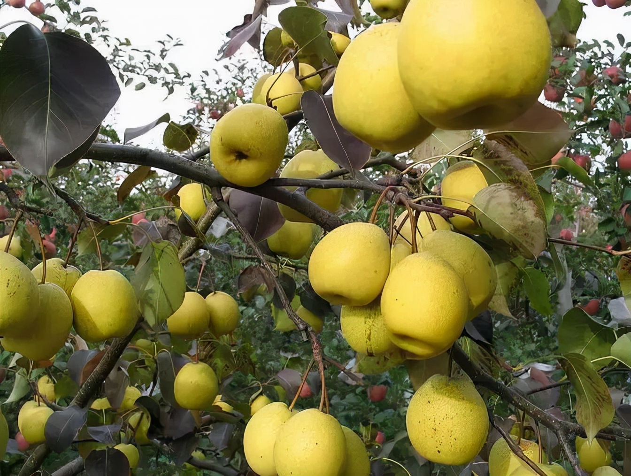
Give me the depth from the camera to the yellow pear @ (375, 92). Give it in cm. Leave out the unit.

54.2

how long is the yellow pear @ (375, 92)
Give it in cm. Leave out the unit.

8.0

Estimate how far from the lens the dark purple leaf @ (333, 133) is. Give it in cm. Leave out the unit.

70.4

